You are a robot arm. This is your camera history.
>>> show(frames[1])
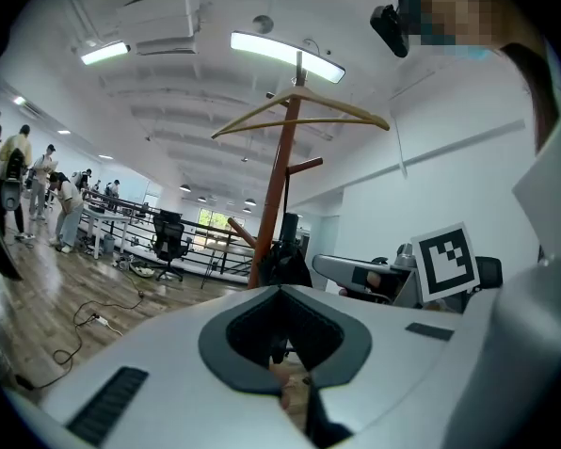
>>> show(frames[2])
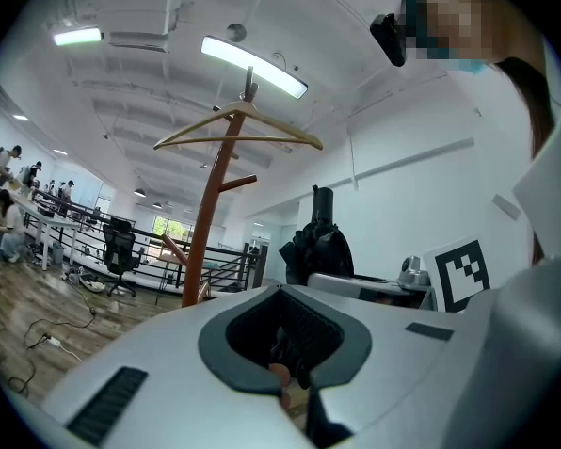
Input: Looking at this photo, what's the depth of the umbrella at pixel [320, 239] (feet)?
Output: 0.5 feet.
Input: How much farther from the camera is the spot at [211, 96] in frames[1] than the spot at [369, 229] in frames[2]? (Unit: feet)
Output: 1.6 feet.
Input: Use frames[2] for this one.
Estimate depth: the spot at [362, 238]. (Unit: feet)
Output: 4.4 feet.
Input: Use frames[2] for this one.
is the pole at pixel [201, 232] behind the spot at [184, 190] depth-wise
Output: Nope.
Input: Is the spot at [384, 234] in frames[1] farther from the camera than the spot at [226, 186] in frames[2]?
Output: Yep.
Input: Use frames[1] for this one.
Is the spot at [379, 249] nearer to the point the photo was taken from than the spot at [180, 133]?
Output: Yep.
